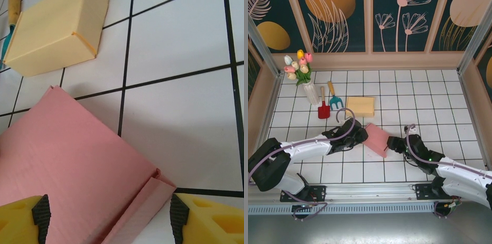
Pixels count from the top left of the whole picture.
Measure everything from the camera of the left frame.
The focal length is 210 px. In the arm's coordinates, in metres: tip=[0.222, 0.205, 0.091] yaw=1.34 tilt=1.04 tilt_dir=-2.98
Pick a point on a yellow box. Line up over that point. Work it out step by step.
Yellow box: pixel (55, 34)
Spot straight below the gripper: (170, 215)
Offset right in the picture ≈ -0.094 m
Offset up in the picture ≈ 0.206 m
Picture right, in the arm's axes = (cos(yaw), sin(yaw)) = (cos(1.34), sin(1.34)) = (0.229, 0.973)
Picture up, in the arm's axes = (-sin(yaw), cos(yaw)) = (-0.973, 0.229)
Move = offset right * picture right + offset up * picture up = -0.094 * (0.229, 0.973) + 0.206 * (-0.973, 0.229) = (-0.222, -0.044) m
Goal = tip + move = (0.222, 0.205) + (-0.222, -0.044) = (0.000, 0.161) m
Distance to move = sqrt((-0.222)^2 + (-0.044)^2) = 0.226 m
Lined up to begin with (within 0.02 m)? 0.226 >= 0.02, so no
